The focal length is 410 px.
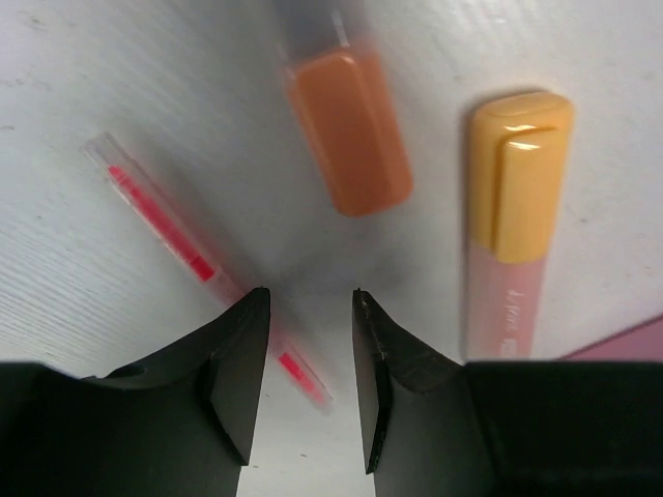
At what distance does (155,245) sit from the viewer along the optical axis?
0.455 feet

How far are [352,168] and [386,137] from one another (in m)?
0.011

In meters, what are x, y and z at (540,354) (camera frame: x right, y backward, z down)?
(0.094, -0.174, 0.044)

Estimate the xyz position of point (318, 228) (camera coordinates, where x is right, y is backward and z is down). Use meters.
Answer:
(-0.002, -0.133, -0.008)

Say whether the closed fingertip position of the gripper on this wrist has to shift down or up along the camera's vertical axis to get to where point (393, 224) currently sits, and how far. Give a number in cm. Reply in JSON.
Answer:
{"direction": "up", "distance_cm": 2.6}

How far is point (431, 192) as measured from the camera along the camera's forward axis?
0.123m

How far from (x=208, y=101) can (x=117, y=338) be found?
11.6cm

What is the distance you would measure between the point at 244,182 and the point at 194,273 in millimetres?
44

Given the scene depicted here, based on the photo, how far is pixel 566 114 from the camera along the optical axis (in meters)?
0.095

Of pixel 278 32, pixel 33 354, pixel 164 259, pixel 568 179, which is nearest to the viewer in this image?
pixel 278 32

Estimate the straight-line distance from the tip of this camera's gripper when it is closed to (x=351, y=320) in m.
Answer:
0.023

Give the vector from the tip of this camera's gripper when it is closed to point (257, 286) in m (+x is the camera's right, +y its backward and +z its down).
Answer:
(-0.019, -0.001, -0.004)

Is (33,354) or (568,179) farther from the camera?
(33,354)

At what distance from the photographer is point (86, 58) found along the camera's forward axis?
0.100 m

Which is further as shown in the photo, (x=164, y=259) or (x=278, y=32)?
(x=164, y=259)

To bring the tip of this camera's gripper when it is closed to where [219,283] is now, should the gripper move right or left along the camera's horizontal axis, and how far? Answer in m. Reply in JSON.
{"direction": "left", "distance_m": 0.033}

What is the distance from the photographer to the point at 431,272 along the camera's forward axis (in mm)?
145

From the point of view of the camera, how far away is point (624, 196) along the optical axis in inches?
4.84

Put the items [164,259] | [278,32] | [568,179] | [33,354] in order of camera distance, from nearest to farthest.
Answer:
1. [278,32]
2. [568,179]
3. [164,259]
4. [33,354]

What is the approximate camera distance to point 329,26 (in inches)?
3.71

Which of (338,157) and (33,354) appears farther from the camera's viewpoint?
(33,354)

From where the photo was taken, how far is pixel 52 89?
0.346ft

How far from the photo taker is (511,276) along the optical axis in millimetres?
126

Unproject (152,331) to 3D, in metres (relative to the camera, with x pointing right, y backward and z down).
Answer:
(-0.071, -0.169, 0.033)

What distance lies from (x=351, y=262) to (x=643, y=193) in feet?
0.303

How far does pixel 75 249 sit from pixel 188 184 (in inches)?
2.07
